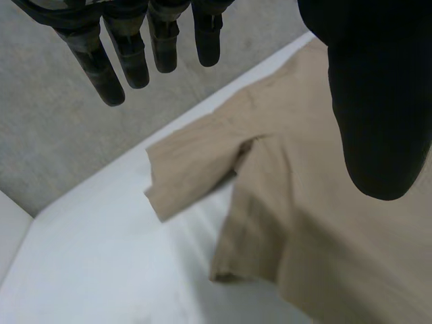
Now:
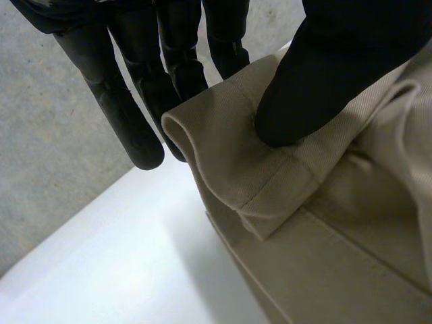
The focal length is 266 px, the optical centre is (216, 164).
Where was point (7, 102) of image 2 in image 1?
[53, 94]
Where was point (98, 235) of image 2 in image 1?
[109, 187]
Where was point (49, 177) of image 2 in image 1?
[76, 148]
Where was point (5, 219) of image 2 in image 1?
[44, 174]
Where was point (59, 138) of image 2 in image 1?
[85, 121]
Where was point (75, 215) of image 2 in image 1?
[91, 176]
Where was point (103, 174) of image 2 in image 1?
[113, 149]
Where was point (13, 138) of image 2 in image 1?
[54, 118]
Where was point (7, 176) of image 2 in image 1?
[48, 144]
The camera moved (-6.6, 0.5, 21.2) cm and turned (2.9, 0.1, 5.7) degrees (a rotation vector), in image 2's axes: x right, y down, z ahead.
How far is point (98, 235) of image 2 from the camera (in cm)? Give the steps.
In image 1: (109, 187)
Lens distortion: small
Without the rotation = (109, 187) rotated by (-2.9, -0.1, -5.7) degrees = (111, 211)
Parallax in y = 211 - 235 = -24 px
Pixels from centre = 211 - 164 = 47 px
Depth = (focal length · move down - pixels from centre · move ahead) / parallax = (266 · 0.5 - 47 · 21.2) / (-24) = (133 - 996.4) / (-24) = -863.4 / (-24) = 36.0 cm
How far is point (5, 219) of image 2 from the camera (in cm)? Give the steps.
In image 1: (44, 174)
Lens distortion: small
Without the rotation = (44, 174) rotated by (-2.9, -0.1, -5.7) degrees = (45, 205)
Parallax in x = 45 - 5 = 40 px
Pixels from centre = 45 - 216 = -171 px
Depth = (focal length · move right - pixels from centre · move ahead) / parallax = (266 · (-6.6) - (-171) · 21.2) / 40 = (-1755.6 - (-3625.2)) / 40 = 1869.6 / 40 = 46.7 cm
